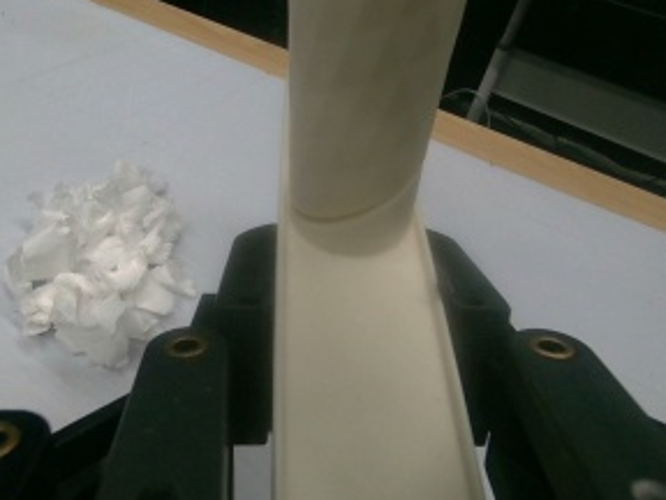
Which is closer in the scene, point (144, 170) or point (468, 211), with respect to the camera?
point (144, 170)

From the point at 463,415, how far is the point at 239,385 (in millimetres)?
34

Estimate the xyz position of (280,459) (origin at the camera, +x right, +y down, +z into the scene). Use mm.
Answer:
(-7, 28, 67)

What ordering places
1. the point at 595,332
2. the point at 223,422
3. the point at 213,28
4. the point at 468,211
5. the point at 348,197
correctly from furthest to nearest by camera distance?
the point at 213,28 > the point at 468,211 > the point at 595,332 > the point at 348,197 > the point at 223,422

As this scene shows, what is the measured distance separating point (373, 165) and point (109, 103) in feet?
1.06

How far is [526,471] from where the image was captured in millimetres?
67

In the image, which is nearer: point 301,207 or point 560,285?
point 301,207

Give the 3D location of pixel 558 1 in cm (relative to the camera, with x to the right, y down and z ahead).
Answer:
(60.7, -67.3, 139.9)

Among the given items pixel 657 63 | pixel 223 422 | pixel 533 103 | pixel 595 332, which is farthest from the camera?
pixel 533 103

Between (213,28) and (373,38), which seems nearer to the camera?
(373,38)

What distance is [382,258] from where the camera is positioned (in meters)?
0.09

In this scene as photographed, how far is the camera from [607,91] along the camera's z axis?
147.6cm

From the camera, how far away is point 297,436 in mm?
69

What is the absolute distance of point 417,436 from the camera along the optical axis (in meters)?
0.07

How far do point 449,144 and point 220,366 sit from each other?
1.299 feet

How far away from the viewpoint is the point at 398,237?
9.5 cm

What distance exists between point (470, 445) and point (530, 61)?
1.65m

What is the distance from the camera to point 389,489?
2.57 inches

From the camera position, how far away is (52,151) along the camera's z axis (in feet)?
0.97

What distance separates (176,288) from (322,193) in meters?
0.17

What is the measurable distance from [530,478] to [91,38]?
1.541ft

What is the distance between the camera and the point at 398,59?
0.238 ft

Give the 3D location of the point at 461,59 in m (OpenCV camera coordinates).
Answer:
(0.406, -0.608, 1.630)
